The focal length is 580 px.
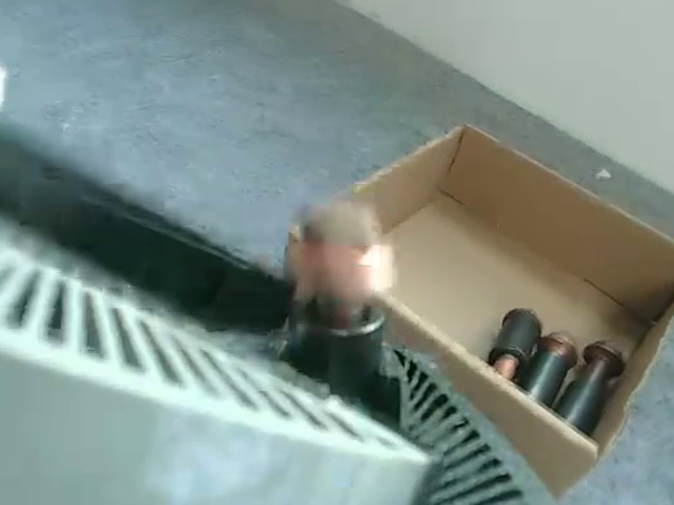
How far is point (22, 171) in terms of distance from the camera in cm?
10.3

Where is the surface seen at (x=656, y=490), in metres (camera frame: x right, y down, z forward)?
(0.140, 0.104, 0.251)

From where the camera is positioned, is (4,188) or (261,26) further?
(261,26)

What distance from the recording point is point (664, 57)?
40.3 centimetres

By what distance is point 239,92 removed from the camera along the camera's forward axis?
457mm

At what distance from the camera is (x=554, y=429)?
20.9cm

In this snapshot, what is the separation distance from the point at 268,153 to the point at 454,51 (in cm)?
22.8

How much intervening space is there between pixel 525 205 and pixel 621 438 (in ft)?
0.45

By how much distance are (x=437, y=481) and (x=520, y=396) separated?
0.462 ft

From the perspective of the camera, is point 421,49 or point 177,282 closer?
point 177,282

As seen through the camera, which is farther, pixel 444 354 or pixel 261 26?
pixel 261 26

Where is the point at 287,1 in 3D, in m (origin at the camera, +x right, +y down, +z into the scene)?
(-0.052, -0.264, 0.616)

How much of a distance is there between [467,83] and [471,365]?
37.4cm

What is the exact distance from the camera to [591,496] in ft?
0.80

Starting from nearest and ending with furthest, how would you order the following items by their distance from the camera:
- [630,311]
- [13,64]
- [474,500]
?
[474,500], [630,311], [13,64]

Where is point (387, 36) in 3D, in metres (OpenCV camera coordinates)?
(0.051, -0.216, 0.583)

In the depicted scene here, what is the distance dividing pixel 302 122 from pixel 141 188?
14.0 centimetres

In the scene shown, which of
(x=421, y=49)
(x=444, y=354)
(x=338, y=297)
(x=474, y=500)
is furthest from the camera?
(x=421, y=49)

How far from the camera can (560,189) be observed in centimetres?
32.4

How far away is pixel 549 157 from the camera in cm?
45.2

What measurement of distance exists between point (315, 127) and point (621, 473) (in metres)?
0.30

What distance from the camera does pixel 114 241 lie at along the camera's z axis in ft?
0.36

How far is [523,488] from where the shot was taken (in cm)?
8.3
